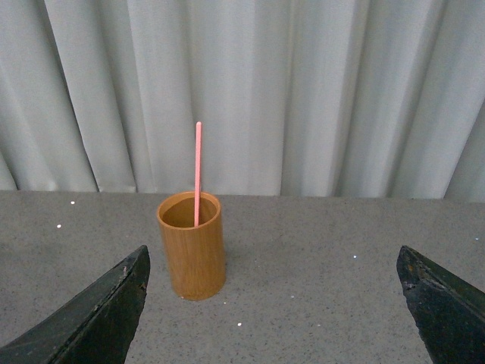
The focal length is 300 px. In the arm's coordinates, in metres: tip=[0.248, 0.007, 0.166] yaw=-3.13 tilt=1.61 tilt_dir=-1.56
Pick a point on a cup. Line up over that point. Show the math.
Cup: pixel (194, 249)
Where the gripper would land: below the image
Offset right in the image ~ -0.074 m
Offset up in the image ~ 0.211 m
Image right, in the arm's axes = (cos(yaw), sin(yaw)) = (cos(-3.13), sin(-3.13)) = (-1.000, -0.012)
Image up, in the arm's axes = (-sin(yaw), cos(yaw)) = (0.012, -1.000)
Move = offset right * image right + offset up * image up = -0.074 * (-1.000, -0.012) + 0.211 * (0.012, -1.000) = (0.077, -0.210) m
Goal = tip + move = (0.248, 0.007) + (0.077, -0.210) = (0.325, -0.203) m
Length of the move = sqrt(0.077**2 + (-0.210)**2) = 0.224 m
Lined up before moving (within 0.02 m)? 0.224 >= 0.02, so no
